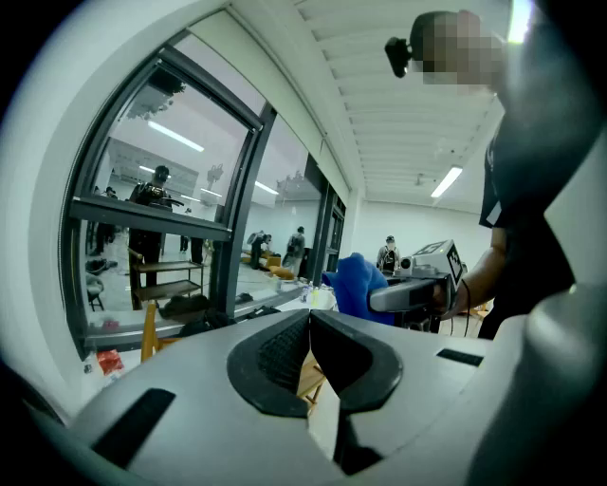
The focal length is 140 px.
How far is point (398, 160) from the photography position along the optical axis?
214.2cm

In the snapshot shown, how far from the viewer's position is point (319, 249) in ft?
7.806

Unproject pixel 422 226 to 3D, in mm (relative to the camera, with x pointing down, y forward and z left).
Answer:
(-373, 2993, -2886)

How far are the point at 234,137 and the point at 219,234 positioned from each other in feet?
2.234

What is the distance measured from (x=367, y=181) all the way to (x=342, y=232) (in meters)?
1.375

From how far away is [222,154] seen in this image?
76.4 cm

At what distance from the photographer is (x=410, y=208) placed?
315.4 centimetres

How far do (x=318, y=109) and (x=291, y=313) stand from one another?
6.516ft

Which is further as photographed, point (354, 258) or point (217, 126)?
point (217, 126)

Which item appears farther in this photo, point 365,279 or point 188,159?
point 188,159

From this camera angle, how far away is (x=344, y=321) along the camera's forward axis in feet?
0.283

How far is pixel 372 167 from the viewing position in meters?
2.586

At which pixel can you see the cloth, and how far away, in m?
[358, 284], 0.142 m

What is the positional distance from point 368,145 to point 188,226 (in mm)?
2678

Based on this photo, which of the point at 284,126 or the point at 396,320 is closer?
the point at 396,320

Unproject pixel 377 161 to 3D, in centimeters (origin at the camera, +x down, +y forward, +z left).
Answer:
(-151.9, 236.6, -136.1)

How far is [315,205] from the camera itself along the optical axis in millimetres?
2222

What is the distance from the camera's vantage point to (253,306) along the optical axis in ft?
3.965
